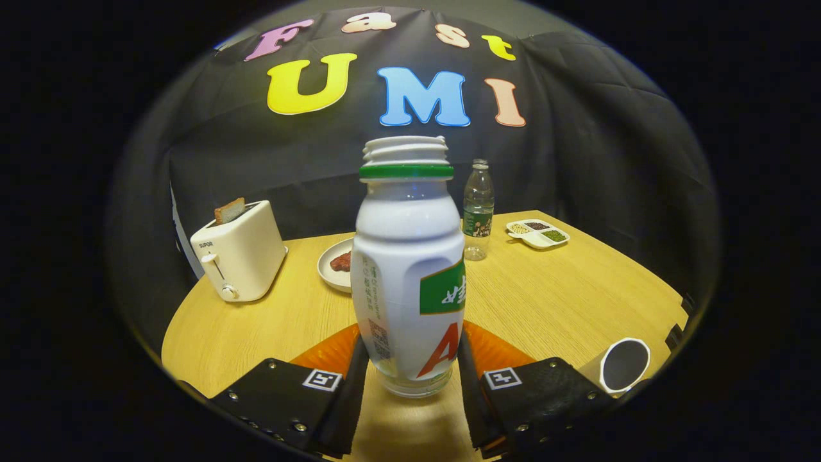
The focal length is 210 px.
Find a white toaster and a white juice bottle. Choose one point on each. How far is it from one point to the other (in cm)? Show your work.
White toaster: at (240, 251), depth: about 25.3 cm
White juice bottle: at (408, 283), depth: about 7.6 cm
Difference across the image: about 29.5 cm
Depth difference = 25.3 - 7.6 = 17.7 cm
Total distance = sqrt(difference across the image^2 + depth difference^2) = sqrt(29.5^2 + 17.7^2) = 34.4 cm
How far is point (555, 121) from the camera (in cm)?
71.6
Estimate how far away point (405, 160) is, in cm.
7.5
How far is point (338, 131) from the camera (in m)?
0.551
